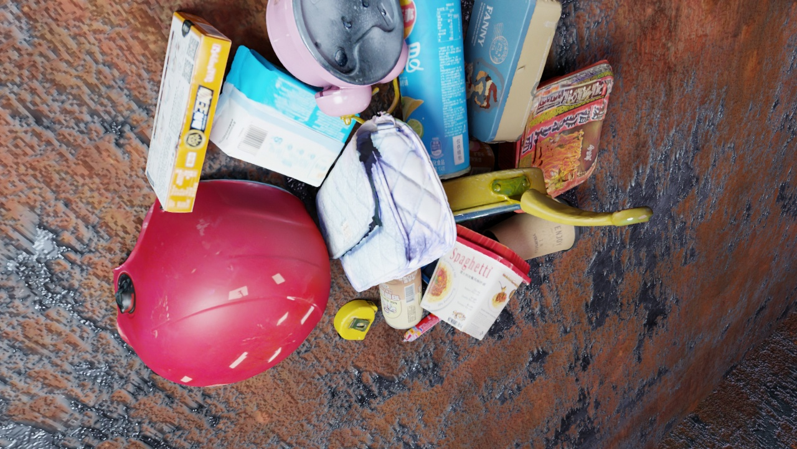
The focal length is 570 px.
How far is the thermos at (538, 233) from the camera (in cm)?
87.6
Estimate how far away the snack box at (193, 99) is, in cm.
48.5
